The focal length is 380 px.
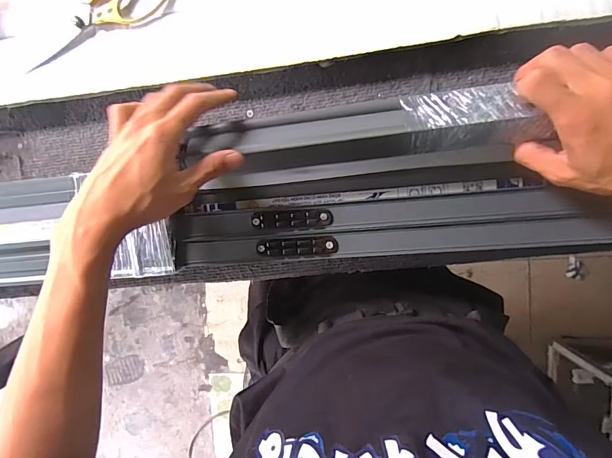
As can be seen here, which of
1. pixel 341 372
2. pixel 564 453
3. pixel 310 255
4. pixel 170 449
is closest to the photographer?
pixel 564 453

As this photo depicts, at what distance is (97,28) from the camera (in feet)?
1.34

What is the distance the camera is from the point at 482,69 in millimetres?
402

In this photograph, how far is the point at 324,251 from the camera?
0.39 metres

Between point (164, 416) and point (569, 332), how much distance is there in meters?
1.57

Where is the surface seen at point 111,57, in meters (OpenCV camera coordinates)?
(-0.213, -0.187, 0.404)

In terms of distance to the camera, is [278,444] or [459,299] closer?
[278,444]

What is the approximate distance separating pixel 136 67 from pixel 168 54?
0.121 feet

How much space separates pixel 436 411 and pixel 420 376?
1.39 inches

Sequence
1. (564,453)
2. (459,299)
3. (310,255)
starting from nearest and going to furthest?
(564,453)
(310,255)
(459,299)

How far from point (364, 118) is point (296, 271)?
18.2 cm

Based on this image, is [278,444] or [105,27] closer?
[278,444]

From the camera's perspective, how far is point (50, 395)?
27.1cm

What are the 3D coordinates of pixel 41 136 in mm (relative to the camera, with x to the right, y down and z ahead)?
(-315, -110, 437)

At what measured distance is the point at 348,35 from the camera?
0.39 metres

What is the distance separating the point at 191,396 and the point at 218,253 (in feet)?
4.50

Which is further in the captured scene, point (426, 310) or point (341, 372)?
point (426, 310)

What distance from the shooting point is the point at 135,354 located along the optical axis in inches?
62.12

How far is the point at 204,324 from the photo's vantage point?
1537 mm

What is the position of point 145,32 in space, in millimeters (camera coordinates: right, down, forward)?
(-176, -214, 405)

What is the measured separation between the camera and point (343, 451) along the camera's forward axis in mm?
269

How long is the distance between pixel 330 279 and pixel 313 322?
8.5cm

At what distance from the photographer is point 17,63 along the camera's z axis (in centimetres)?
41.9
